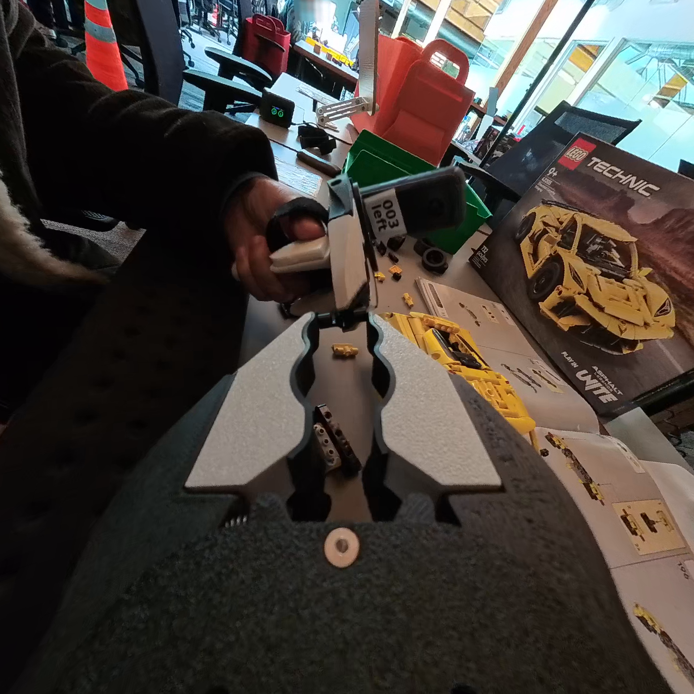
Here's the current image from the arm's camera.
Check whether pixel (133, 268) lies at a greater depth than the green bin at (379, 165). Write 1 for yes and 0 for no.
0

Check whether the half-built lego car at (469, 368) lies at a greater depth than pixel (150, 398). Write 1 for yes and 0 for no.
1

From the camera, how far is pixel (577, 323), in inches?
17.8 in

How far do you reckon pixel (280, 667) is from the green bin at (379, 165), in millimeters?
599 mm

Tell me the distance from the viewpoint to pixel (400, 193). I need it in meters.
0.241 m

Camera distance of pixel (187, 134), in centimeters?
21.9 cm

